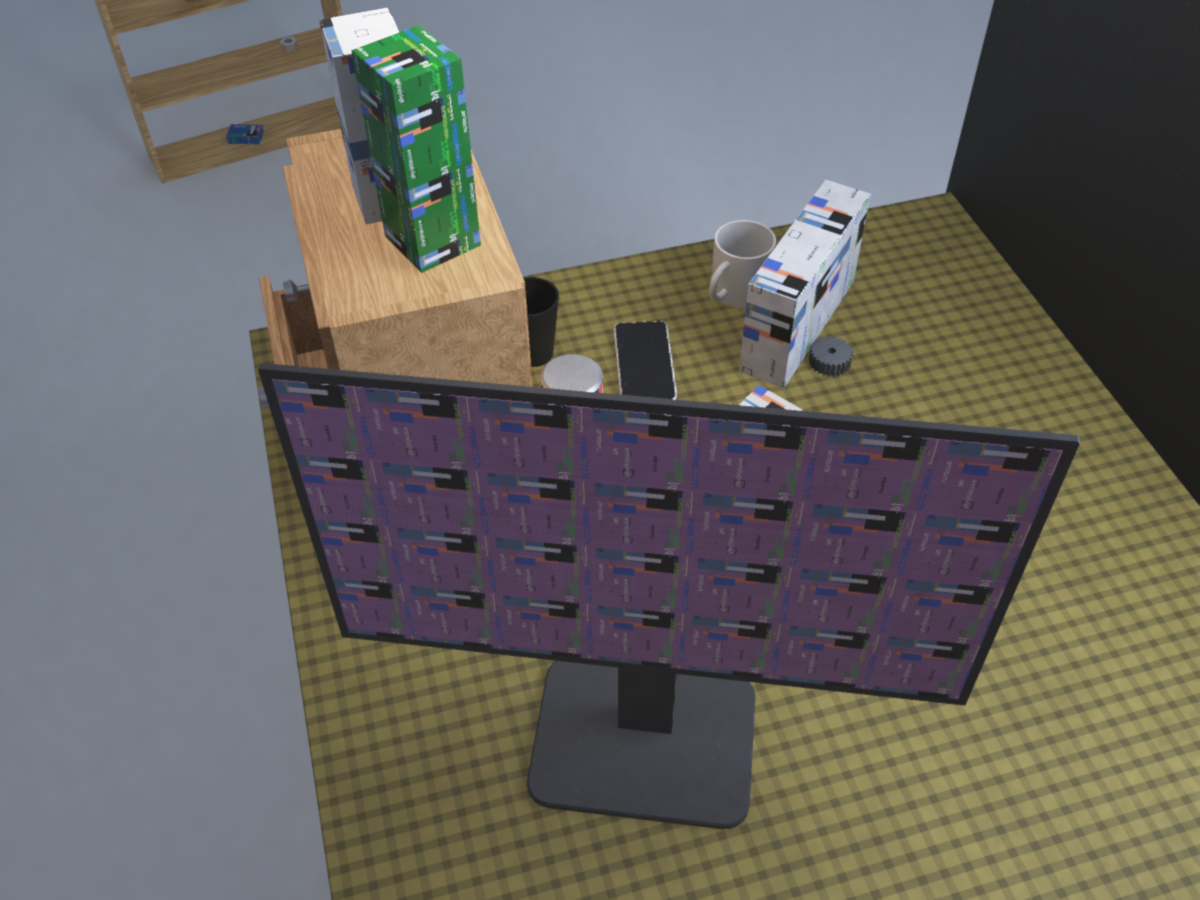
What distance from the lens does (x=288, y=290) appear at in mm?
1326

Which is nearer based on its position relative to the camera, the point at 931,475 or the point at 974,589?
the point at 931,475

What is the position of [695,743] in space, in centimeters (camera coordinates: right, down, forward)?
(9.6, 29.6, 121.8)

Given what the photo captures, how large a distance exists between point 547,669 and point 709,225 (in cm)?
202.1

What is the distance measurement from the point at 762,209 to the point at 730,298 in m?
1.573

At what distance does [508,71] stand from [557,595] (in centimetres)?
285.1

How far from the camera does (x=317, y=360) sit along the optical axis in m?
1.573

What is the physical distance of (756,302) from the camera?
4.850 feet

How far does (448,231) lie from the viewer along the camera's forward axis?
121.6cm

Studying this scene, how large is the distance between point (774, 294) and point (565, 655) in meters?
0.560

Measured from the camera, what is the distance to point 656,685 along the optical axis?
115.7cm

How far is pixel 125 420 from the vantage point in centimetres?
267.7

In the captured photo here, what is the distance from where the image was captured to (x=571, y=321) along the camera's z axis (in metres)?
1.645

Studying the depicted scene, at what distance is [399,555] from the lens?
1031 mm

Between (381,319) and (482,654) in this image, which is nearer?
(381,319)

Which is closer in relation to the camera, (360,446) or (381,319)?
(360,446)

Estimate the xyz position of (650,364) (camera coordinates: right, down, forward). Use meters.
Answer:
(0.066, -0.112, 1.577)
